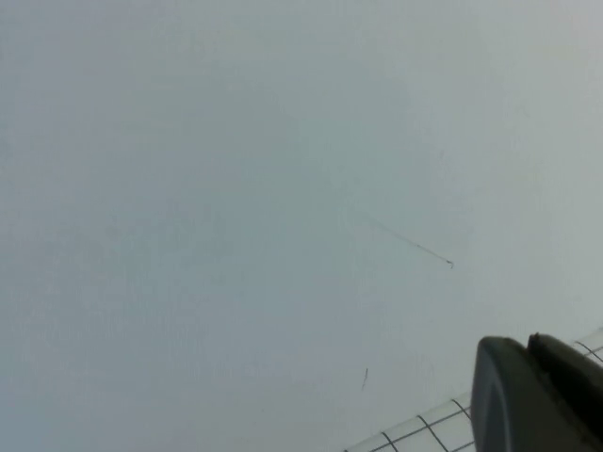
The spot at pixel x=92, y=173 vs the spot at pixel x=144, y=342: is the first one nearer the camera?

yep

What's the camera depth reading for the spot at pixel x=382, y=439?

around 66.0 centimetres

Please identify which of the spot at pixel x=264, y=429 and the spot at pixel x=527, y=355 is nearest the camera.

the spot at pixel x=527, y=355

